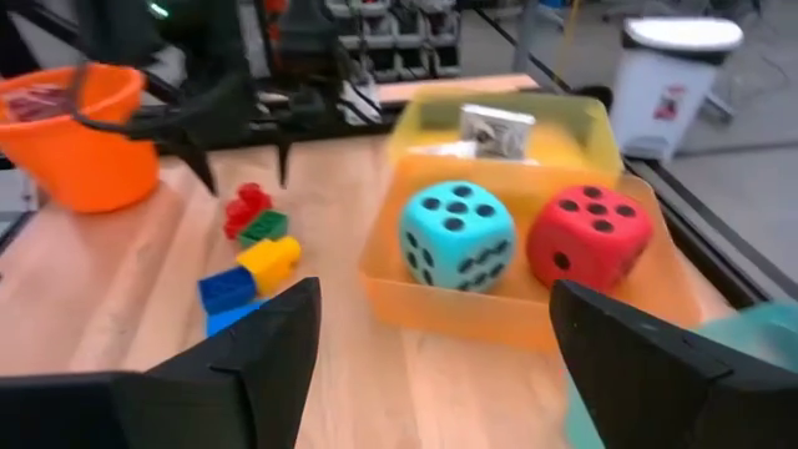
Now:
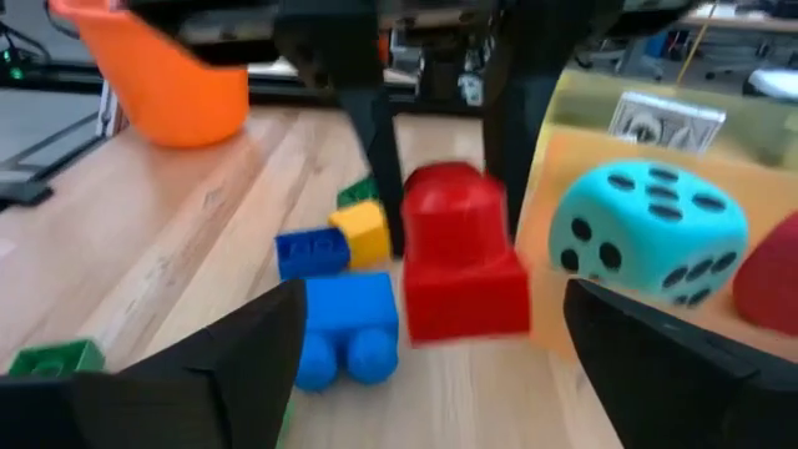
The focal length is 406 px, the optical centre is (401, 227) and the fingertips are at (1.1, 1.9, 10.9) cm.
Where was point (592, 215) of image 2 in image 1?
[413, 231]
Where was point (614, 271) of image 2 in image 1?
[432, 266]
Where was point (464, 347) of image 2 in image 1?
[342, 334]
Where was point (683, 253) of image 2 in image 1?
[469, 249]
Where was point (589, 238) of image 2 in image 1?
[416, 246]
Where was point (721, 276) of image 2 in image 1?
[504, 255]
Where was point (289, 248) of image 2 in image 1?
[210, 289]
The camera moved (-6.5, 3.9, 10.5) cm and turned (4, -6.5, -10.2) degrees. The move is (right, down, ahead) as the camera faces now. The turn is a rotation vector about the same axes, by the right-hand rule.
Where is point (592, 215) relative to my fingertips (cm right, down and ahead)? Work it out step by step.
Same point in image 1: (413, 231)
Lens distortion: small
With the camera's turn undone = (413, 231) rotated by (-4, 6.5, 10.2) degrees = (456, 266)
Parallax in x = 456 - 592 = -136 px
Pixels from centre = 456 - 401 = 55 px
Depth = (focal length * move right - pixels from centre * move ahead) / parallax = (406 * (-6.5) - 55 * 10.5) / (-136) = (-2639 - 577.5) / (-136) = -3216.5 / (-136) = 23.7 cm
Right of the camera: about 11.3 cm
Down from the camera: about -0.7 cm
Offset = (right, down, depth) - fingertips = (11.3, -0.7, 23.7) - (1.1, 1.9, 10.9) = (10.2, -2.6, 12.8) cm
Between the fingers? no
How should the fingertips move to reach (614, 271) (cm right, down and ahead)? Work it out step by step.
Same point in image 1: (432, 266)
Lens distortion: small
With the camera's turn undone = (432, 266) rotated by (-4, 6.5, 10.2) degrees = (469, 305)
Parallax in x = 469 - 614 = -145 px
Pixels from centre = 469 - 401 = 68 px
Depth = (focal length * move right - pixels from centre * move ahead) / parallax = (406 * (-6.5) - 68 * 10.5) / (-145) = (-2639 - 714) / (-145) = -3353 / (-145) = 23.1 cm
Right of the camera = (x - centre x) * depth / focal length = (614 - 401) * 23.1 / 406 = 12.1 cm
Down from the camera = (y - centre y) * depth / focal length = (271 - 227) * 23.1 / 406 = 2.5 cm
Offset = (right, down, depth) - fingertips = (12.1, 2.5, 23.1) - (1.1, 1.9, 10.9) = (11.0, 0.6, 12.2) cm
Between the fingers? no
